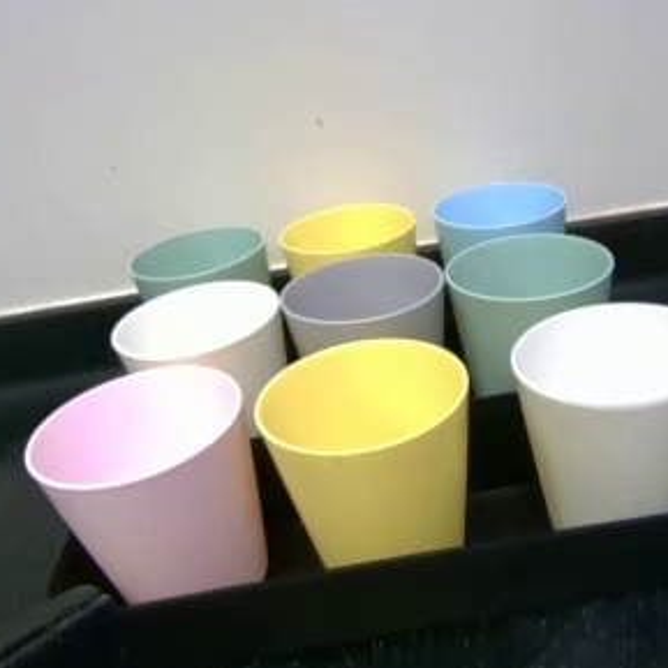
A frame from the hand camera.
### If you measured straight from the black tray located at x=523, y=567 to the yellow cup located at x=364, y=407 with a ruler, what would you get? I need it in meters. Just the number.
0.086

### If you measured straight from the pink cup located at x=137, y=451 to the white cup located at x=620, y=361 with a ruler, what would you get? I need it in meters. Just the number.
0.187

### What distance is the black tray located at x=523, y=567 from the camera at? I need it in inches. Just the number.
10.5

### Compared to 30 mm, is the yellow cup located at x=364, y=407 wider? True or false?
True

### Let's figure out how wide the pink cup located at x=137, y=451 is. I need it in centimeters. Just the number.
6.5

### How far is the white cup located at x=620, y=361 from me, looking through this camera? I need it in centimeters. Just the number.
28.7

